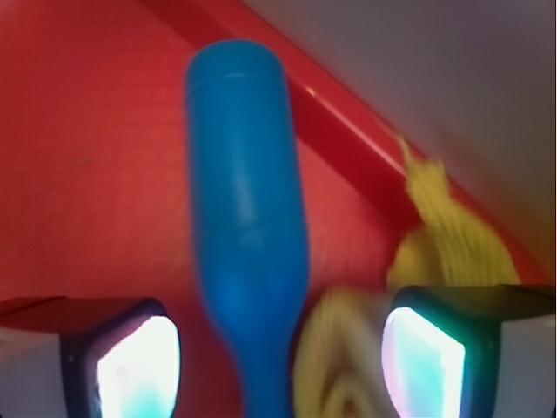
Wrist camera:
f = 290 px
Prompt: Is the spot at pixel x=207, y=245 farther from the camera than the spot at pixel x=41, y=129, or is it the other way around?
Response: spot at pixel x=41, y=129

Prompt: Range to the spot at pixel x=474, y=174 in inches? Leave out the unit.
Response: 4.5

Prompt: Estimate, in the real 3D scene, the distance from the spot at pixel x=41, y=129 to the spot at pixel x=345, y=320. In inches, please. Leave out the unit.
Response: 5.2

Prompt: Tell me the distance from the viewpoint to the spot at pixel x=97, y=43. In inches, please. Leave out the unit.
Response: 4.4

Prompt: Which is closer: the spot at pixel x=345, y=320, the spot at pixel x=459, y=181?
Response: spot at pixel x=345, y=320

